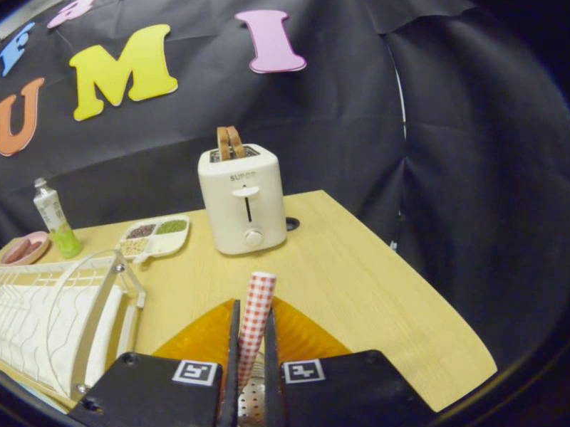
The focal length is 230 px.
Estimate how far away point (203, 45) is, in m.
0.467
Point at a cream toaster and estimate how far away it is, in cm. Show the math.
Pixel: (241, 180)
Edge pixels: (205, 205), (282, 192)
Apparent span = sqrt((282 - 205)**2 + (205 - 192)**2) = 78 px
Physical span ~ 11.4 cm
Distance = focal length * physical span / apparent span = 230 * 11.4 / 78 = 33.6 cm
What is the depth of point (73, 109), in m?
0.478
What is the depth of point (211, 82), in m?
0.519
